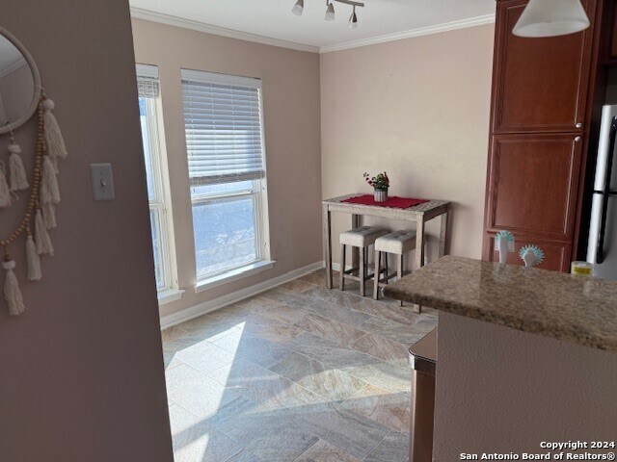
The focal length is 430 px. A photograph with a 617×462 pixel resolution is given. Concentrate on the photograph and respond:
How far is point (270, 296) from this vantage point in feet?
13.2

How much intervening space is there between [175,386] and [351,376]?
42.3 inches

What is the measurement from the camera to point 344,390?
2.53 m

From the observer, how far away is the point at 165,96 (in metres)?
3.14

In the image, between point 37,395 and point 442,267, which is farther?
point 37,395

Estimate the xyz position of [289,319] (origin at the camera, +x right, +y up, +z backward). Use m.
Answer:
(-0.15, -0.72, -3.52)

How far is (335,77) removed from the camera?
432 cm

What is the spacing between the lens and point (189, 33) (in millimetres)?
3242

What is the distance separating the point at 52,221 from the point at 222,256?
259 cm

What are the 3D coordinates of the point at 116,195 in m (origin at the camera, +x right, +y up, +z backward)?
(-0.64, 0.12, -1.43)

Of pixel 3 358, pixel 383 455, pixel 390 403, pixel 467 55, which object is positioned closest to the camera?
pixel 3 358

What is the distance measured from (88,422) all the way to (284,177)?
3.03m

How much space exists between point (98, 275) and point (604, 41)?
2.95 metres

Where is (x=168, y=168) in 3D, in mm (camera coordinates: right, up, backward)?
(-1060, 470, -3244)

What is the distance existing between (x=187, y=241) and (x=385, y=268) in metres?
1.88

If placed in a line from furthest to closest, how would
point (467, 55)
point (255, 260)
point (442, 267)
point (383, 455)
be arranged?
point (255, 260) > point (467, 55) > point (383, 455) > point (442, 267)

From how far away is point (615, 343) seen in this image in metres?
0.70

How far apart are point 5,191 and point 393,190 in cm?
343

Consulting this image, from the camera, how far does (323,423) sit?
2242 millimetres

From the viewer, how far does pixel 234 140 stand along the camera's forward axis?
372cm

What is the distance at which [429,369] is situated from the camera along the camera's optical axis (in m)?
1.27

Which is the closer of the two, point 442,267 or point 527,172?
point 442,267

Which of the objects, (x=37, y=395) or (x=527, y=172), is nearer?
(x=37, y=395)
